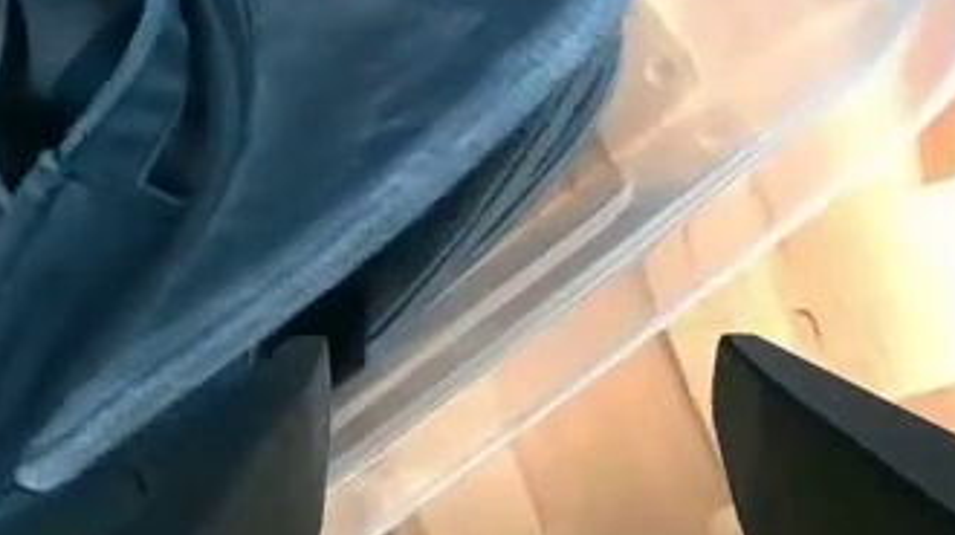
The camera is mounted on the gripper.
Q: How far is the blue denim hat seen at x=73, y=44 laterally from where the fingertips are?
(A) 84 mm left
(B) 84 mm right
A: A
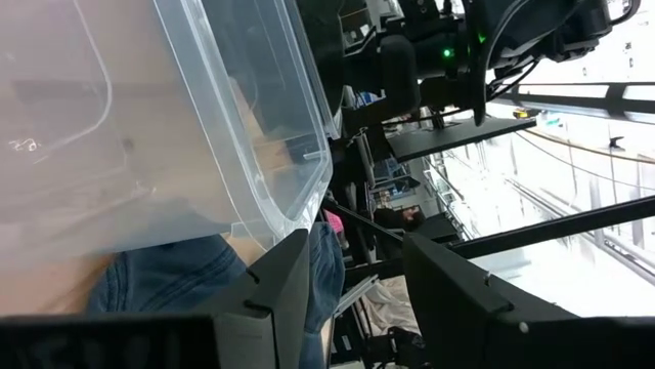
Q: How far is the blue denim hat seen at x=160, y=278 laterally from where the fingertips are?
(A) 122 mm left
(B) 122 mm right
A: A
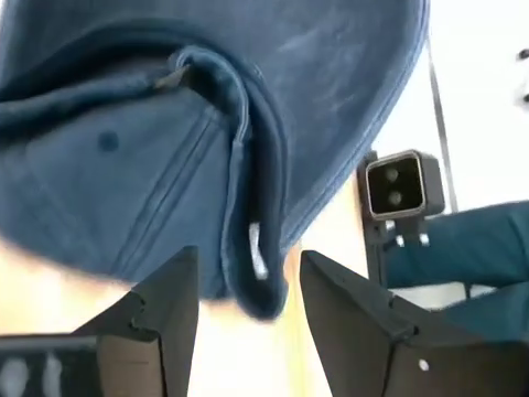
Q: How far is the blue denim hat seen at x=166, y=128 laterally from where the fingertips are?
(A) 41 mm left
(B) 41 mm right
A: A
